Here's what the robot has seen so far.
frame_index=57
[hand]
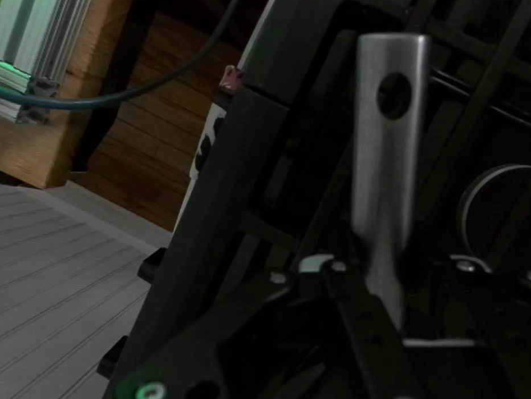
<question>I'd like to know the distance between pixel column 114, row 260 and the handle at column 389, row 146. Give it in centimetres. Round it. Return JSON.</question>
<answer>{"estimate_cm": 103}</answer>
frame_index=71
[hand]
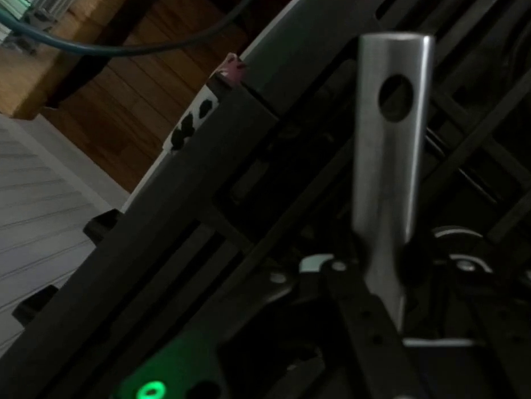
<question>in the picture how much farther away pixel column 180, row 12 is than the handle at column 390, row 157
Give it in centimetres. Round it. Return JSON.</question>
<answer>{"estimate_cm": 107}</answer>
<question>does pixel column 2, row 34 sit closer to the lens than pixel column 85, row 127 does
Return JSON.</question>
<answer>{"estimate": true}</answer>
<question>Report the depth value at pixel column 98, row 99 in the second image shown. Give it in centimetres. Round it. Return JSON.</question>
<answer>{"estimate_cm": 129}</answer>
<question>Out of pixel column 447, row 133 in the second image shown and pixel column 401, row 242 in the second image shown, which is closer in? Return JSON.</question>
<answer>{"estimate": "pixel column 401, row 242 in the second image shown"}</answer>
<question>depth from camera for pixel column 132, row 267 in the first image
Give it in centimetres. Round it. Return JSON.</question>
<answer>{"estimate_cm": 107}</answer>
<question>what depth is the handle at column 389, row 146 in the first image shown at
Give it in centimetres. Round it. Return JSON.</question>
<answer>{"estimate_cm": 14}</answer>
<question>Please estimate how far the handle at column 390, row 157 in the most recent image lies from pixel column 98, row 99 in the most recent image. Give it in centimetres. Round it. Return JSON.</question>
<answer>{"estimate_cm": 129}</answer>
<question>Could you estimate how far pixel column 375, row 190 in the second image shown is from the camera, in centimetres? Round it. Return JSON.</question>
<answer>{"estimate_cm": 15}</answer>
